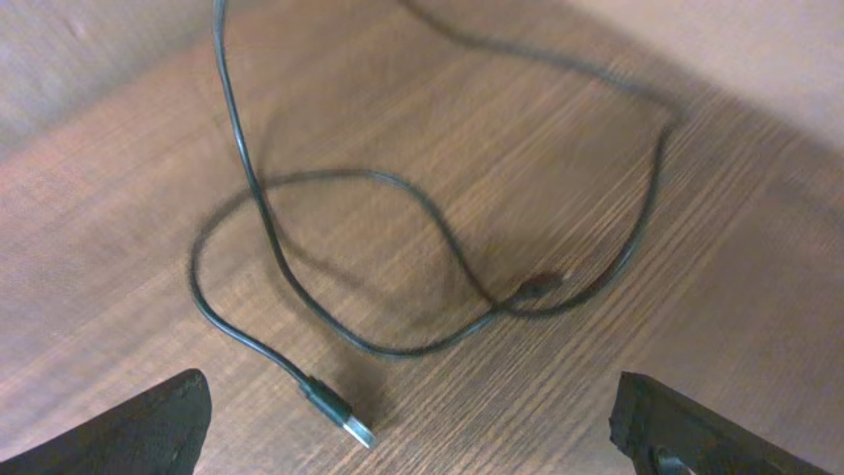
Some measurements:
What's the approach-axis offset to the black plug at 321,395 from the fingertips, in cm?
5
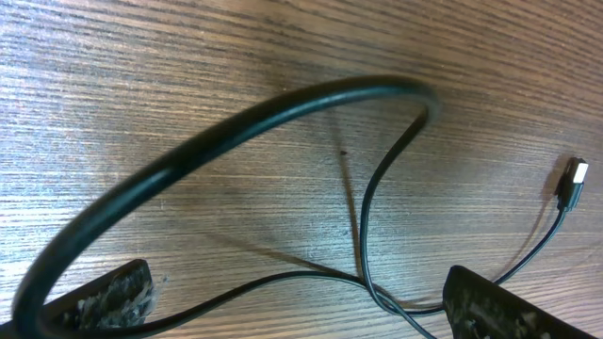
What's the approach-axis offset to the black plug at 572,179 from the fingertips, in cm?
10
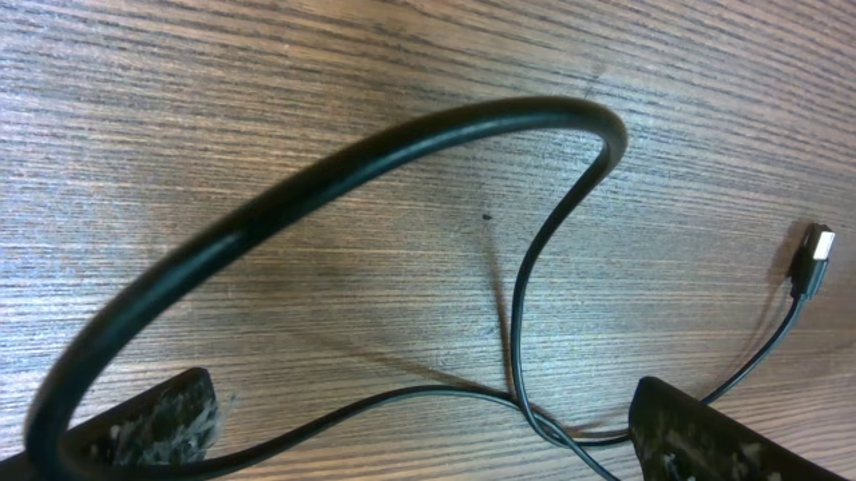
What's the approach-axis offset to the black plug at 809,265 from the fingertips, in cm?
9
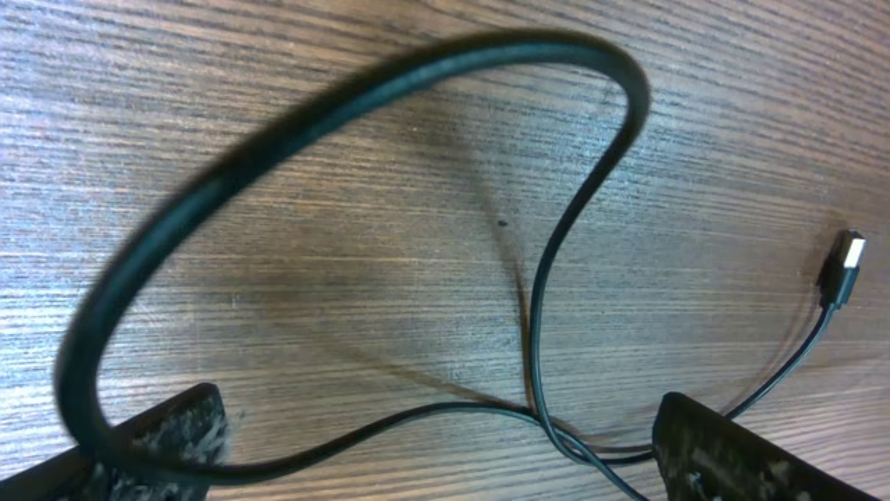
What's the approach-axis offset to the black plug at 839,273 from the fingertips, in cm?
10
